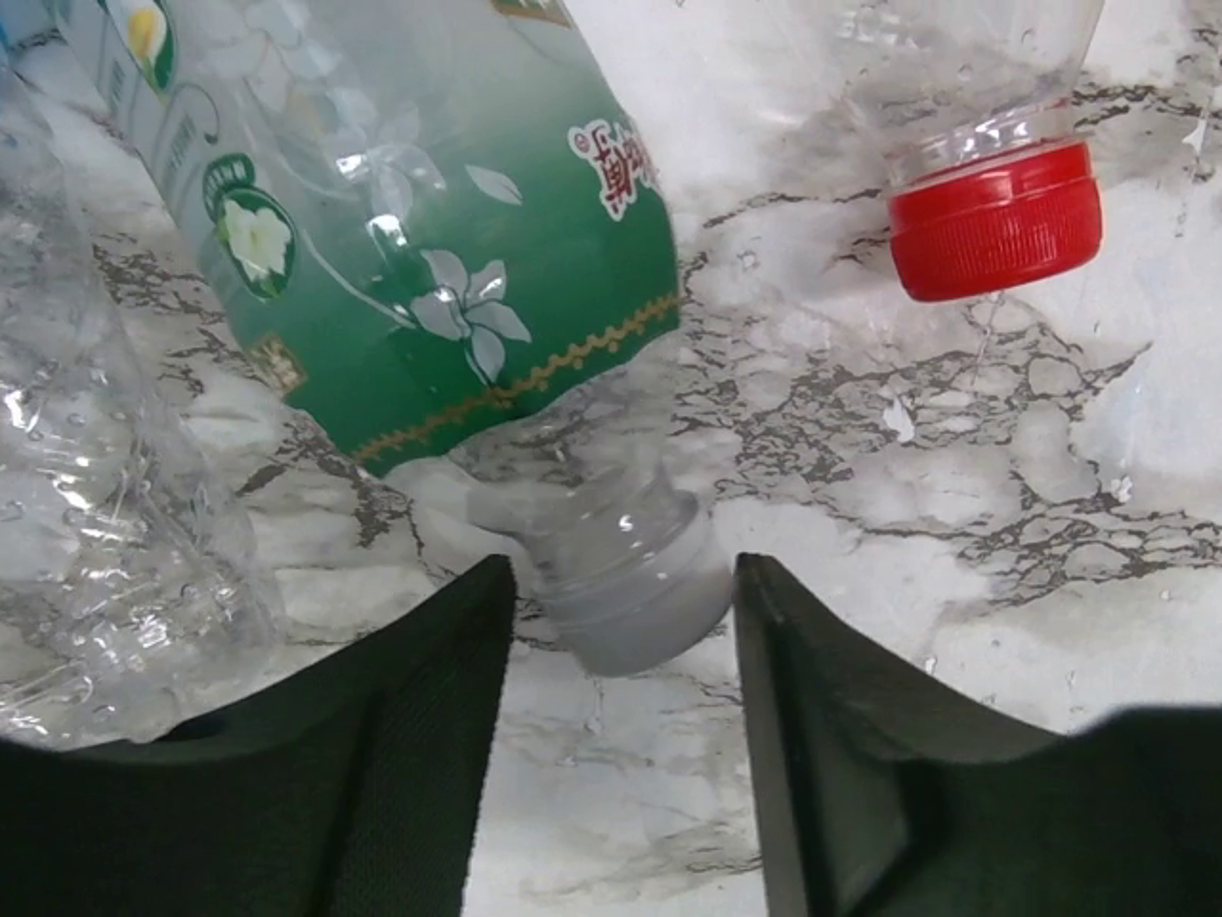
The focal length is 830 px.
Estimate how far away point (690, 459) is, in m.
0.169
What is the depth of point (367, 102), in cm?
8.7
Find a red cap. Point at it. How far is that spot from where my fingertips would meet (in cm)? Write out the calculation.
Where the fingertips would meet: at (621, 572), depth ≈ 14.9 cm
Red cap: at (995, 228), depth ≈ 12.3 cm
Ahead = object depth - fingertip depth = 12.3 - 14.9 = -2.6 cm
Right of the fingertips ≈ 5.7 cm
Down from the fingertips ≈ -5.4 cm
Distance = sqrt(ahead^2 + right^2 + down^2) = sqrt((-2.6)^2 + 5.7^2 + (-5.4)^2) = 8.3 cm
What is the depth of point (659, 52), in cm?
15.5
